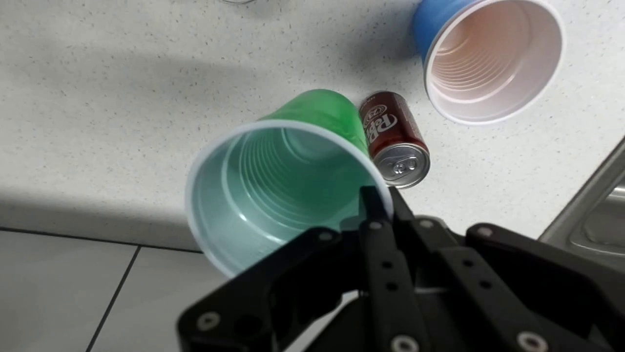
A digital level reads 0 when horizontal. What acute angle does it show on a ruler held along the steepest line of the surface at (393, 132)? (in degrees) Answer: Approx. 84°
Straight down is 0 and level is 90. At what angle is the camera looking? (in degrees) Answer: Approx. 38°
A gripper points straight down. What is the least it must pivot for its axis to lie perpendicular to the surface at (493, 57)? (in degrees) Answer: Approx. 81°
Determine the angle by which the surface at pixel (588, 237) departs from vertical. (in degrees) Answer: Approx. 88°
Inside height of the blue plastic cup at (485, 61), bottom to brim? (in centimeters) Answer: Approx. 11.9cm
